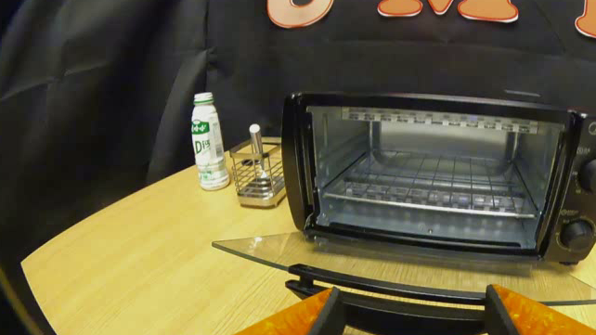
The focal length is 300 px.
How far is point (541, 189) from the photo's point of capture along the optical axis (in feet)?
0.71

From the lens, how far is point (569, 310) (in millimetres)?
158

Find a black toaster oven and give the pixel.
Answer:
(448, 173)

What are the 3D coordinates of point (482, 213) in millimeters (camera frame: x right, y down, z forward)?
(189, 58, 272)

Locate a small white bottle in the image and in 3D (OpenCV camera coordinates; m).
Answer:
(208, 142), at (-0.158, -0.047, 0.510)

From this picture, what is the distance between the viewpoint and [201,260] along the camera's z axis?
0.35 metres

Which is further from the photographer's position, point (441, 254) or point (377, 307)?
point (441, 254)

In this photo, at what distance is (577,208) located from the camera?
0.18 meters

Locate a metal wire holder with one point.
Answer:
[260,175]

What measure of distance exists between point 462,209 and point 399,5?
1.975 ft

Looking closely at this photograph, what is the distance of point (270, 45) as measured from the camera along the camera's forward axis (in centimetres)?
85.4

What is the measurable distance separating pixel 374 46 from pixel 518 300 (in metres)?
0.72

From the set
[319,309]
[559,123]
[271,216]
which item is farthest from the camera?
[271,216]

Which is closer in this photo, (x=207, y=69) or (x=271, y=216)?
(x=271, y=216)

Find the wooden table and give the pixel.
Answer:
[133,277]

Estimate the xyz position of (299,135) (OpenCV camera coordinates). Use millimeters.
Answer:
(0, -36, 295)

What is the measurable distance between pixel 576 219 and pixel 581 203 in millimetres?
19

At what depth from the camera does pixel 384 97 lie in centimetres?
24.8

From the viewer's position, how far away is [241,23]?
0.88 meters

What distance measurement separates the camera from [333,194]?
33.0cm

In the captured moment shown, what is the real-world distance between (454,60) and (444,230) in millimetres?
515
